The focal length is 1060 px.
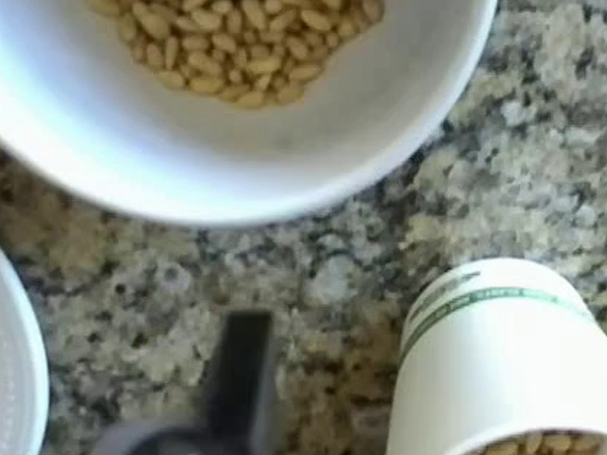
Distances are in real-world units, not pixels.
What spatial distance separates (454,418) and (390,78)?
8.2cm

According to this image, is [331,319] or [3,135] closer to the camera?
[3,135]

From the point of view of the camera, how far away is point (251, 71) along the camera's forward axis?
28.3 cm

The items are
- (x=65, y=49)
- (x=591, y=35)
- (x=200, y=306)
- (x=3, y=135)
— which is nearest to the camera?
(x=3, y=135)

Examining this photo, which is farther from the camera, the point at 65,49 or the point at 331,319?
the point at 331,319

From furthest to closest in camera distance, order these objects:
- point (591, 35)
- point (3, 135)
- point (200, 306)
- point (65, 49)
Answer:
point (200, 306) → point (591, 35) → point (65, 49) → point (3, 135)

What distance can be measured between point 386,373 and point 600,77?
0.390ft

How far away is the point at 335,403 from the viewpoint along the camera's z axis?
0.36m

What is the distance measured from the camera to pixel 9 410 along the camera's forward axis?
0.35 m

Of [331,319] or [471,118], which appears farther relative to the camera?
[331,319]

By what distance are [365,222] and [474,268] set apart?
0.04 m

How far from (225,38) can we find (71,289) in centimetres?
10.7

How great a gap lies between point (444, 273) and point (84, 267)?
114 mm

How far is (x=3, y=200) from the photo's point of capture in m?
0.33

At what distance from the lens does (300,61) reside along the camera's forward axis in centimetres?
28.6

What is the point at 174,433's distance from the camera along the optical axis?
11.9cm

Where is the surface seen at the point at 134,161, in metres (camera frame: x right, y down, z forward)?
(-0.039, -0.015, 0.246)

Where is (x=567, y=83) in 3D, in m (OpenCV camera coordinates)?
(0.077, -0.042, 0.308)

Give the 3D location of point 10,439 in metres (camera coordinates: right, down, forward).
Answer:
(-0.096, 0.070, 0.354)

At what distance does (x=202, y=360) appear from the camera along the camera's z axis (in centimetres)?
35.3

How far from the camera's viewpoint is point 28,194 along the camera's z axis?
1.085ft

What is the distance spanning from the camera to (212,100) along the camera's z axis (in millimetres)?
286

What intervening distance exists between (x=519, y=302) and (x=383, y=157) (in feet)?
0.30
